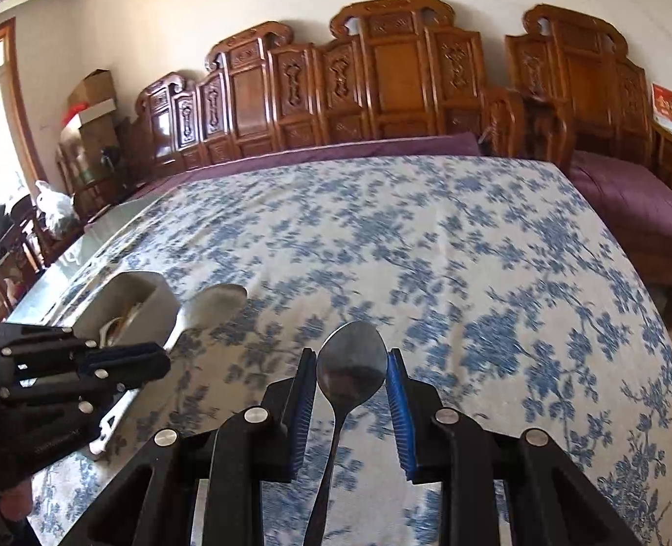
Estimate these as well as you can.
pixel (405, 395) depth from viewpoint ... 9 centimeters
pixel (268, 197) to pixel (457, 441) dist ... 52 centimeters
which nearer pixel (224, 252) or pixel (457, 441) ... pixel (457, 441)
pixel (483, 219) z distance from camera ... 34 centimeters
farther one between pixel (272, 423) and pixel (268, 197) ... pixel (268, 197)
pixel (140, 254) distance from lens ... 47 centimeters
